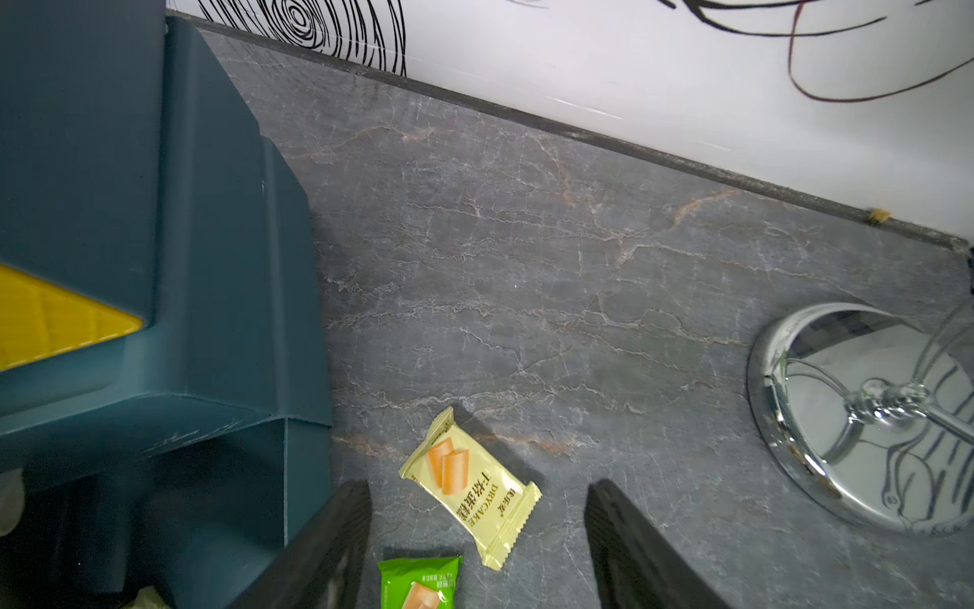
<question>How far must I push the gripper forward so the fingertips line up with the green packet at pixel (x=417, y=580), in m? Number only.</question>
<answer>0.052</answer>
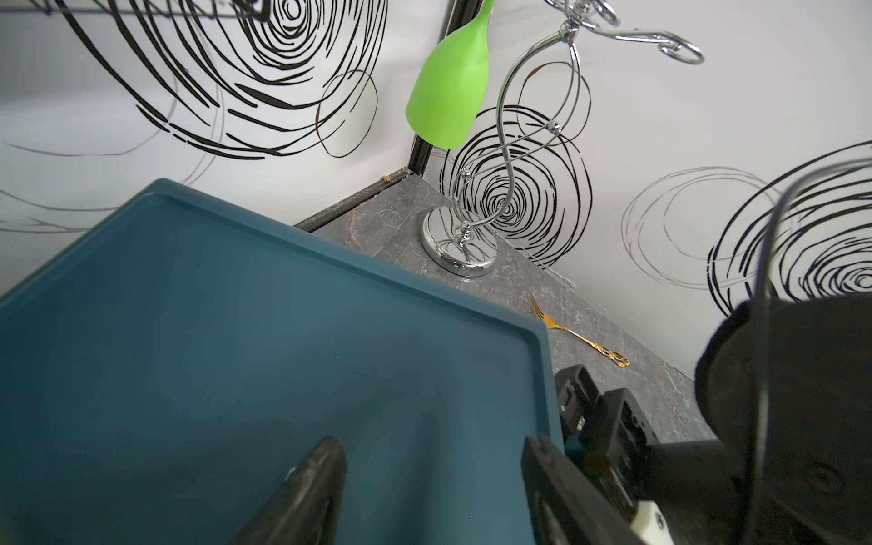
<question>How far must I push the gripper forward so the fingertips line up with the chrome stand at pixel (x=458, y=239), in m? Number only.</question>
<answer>0.433</answer>
